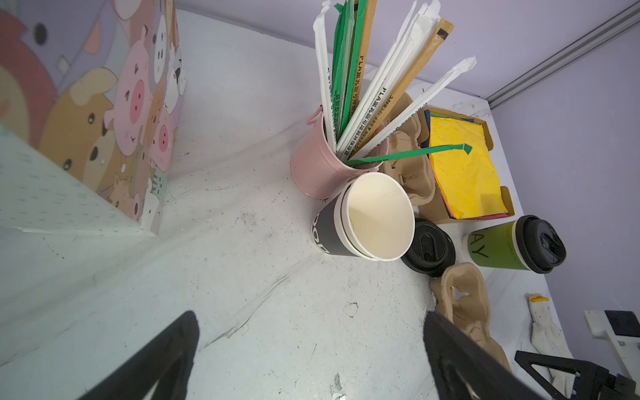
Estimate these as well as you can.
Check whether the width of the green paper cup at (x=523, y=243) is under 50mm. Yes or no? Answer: No
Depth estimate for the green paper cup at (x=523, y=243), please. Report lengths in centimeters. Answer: 35.7cm
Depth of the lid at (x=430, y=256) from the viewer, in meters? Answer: 0.377m
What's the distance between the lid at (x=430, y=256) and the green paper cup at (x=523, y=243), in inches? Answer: 5.6in
